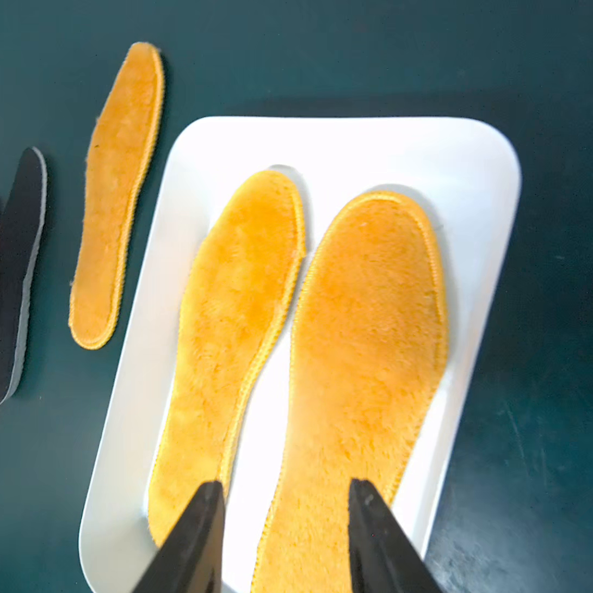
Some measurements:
Would a gripper moving from the fluffy orange-yellow insole located at 368,337 to the fuzzy orange insole located at 129,122 need to go leftward in the frame?
yes
In the camera image, if the gripper moves a little to the left, is it moving toward or away from the black insole located at 20,223?
toward
Which direction, left or right, would the fuzzy orange insole located at 129,122 travel in this view if relocated farther from the gripper on the same side?
left
If the camera's view of one object were obstructed by the other after lining them up, which would be getting obstructed, the fuzzy orange insole located at 129,122 or the fluffy orange-yellow insole located at 368,337?
the fuzzy orange insole
Could a small rightward step, from the camera's view, help line the gripper up with the black insole located at 20,223?
no
